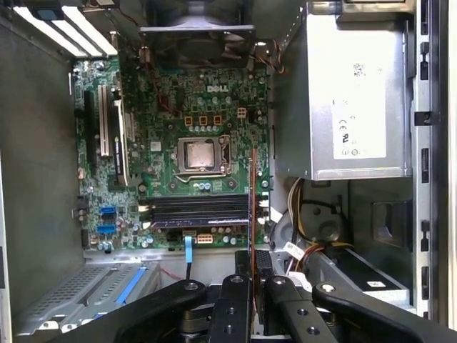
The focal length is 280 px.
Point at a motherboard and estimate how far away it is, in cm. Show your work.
Position in the image: (168, 137)
Opposite edges: (77, 152), (267, 151)
Apparent size = √((267 − 77)² + (152 − 151)²) = 190 px
True size ≈ 24.2 cm
Distance = focal length × true size / apparent size = 280 × 24.2 / 190 = 35.7 cm
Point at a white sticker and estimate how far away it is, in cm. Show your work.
Position in the image: (359, 98)
Opposite edges: (357, 63), (359, 158)
Apparent size = √((359 − 357)² + (158 − 63)²) = 95 px
True size ≈ 7.4 cm
Distance = focal length × true size / apparent size = 280 × 7.4 / 95 = 21.8 cm
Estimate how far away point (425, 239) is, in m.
0.22
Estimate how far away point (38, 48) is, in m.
0.29
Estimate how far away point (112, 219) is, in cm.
35.9
